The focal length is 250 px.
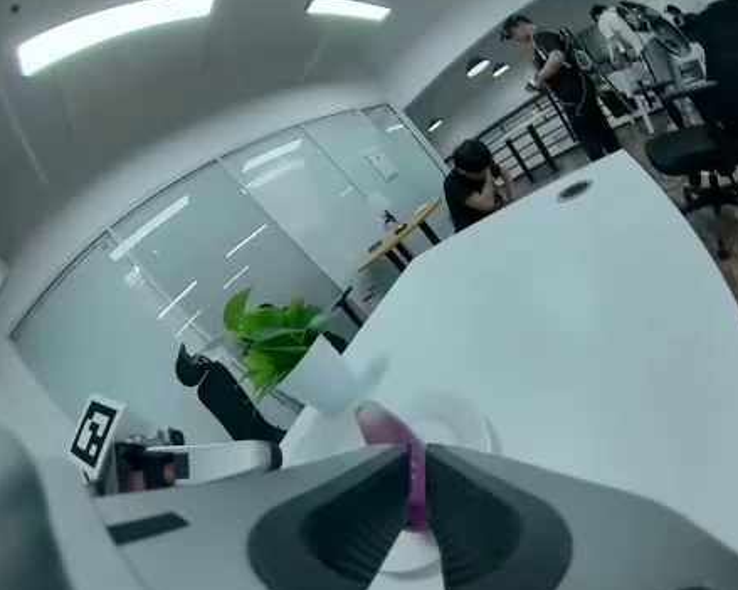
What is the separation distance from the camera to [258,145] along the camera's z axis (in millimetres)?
2514

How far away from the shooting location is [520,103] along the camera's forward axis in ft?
10.221

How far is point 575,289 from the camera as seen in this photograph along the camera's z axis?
0.188m

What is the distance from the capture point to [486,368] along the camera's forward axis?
0.208 meters

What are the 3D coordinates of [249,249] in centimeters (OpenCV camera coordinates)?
(-104.8, -40.5, 222.1)

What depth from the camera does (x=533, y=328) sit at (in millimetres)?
199

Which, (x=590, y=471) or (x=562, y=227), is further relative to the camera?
(x=562, y=227)

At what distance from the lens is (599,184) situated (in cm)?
28.1

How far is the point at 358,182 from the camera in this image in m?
3.044

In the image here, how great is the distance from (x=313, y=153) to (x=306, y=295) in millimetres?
1682

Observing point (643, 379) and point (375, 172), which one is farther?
point (375, 172)

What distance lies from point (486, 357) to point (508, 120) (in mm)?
4416

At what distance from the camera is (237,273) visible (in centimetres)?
211.8

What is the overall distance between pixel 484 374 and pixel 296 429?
389mm

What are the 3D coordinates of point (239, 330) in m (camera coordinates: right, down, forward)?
(-0.184, 0.046, 0.351)

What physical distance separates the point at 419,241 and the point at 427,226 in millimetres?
752

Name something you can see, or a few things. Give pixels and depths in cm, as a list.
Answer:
- eggplant [387,431]: 18.0 cm

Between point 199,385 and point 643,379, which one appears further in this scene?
point 199,385
